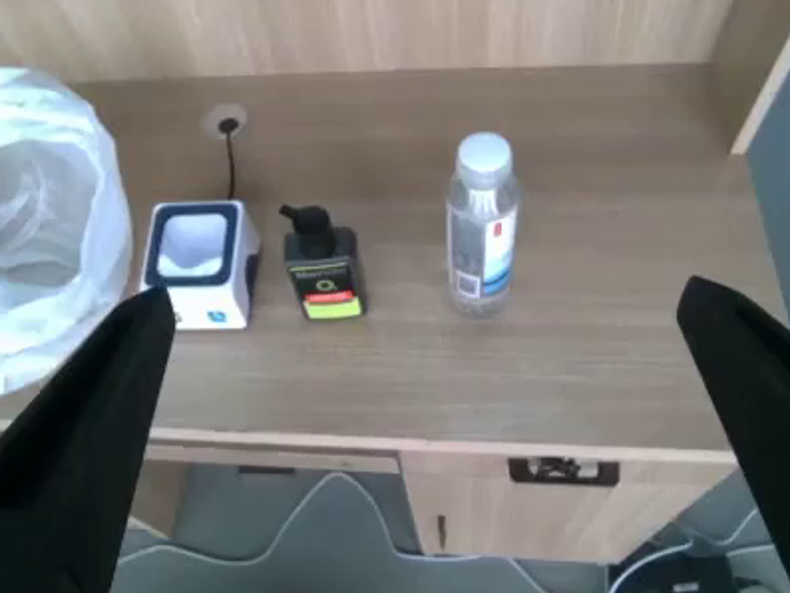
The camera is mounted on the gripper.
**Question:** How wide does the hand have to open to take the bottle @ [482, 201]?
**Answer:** 51 mm

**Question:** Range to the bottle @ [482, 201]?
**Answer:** 468 mm

